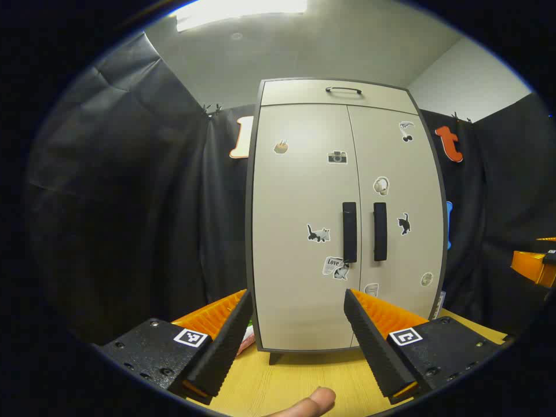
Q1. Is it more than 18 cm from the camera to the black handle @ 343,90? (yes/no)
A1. Yes.

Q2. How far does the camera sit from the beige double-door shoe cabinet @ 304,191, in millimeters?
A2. 398 mm.

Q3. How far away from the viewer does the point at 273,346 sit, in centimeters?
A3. 38.3 cm.

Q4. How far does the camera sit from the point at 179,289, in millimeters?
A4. 672 mm.

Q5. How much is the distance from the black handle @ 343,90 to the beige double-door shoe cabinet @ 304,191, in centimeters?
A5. 38.6 cm.

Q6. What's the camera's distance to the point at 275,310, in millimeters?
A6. 384 mm.

